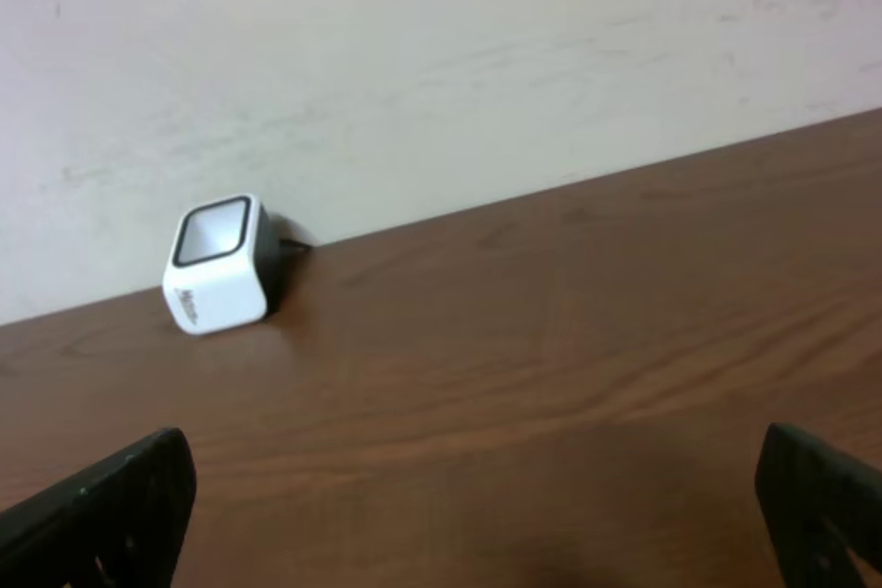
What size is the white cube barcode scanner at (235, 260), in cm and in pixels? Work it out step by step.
Actual size ≈ 10.9 cm
Endpoints: (163, 279), (280, 249)
Size in the image = √((280 - 163)² + (279 - 249)²) = 121 px
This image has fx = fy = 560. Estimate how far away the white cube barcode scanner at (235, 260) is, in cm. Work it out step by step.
Distance from the camera = focal length · actual size / size in the image = 560 · 10.9 / 121 = 50.4 cm
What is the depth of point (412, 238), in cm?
57.9
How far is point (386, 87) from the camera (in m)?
0.538
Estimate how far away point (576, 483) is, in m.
0.284
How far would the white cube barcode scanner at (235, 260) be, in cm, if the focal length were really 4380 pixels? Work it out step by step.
Distance from the camera = focal length · actual size / size in the image = 4380 · 10.9 / 121 = 394.6 cm
